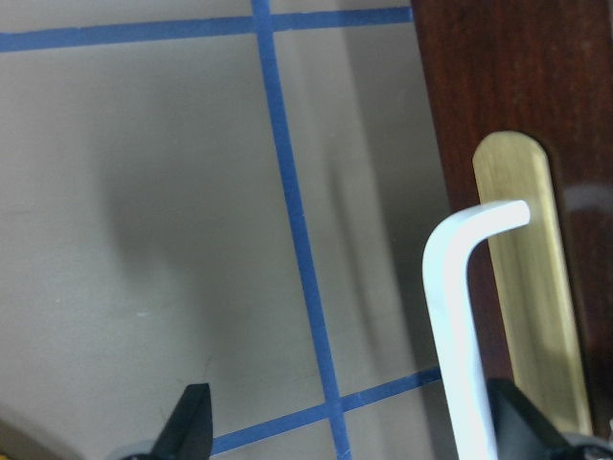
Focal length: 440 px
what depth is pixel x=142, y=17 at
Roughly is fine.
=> About 24 cm.
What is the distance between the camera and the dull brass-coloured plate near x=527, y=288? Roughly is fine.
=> About 15 cm.
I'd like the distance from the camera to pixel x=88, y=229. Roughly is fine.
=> About 24 cm.
